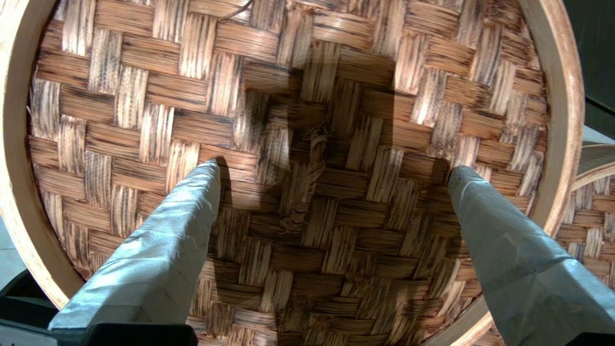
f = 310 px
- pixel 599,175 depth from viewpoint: 217 mm.
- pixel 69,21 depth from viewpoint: 125 mm.
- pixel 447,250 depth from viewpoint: 158 mm.
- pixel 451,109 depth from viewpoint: 140 mm.
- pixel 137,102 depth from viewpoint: 131 mm.
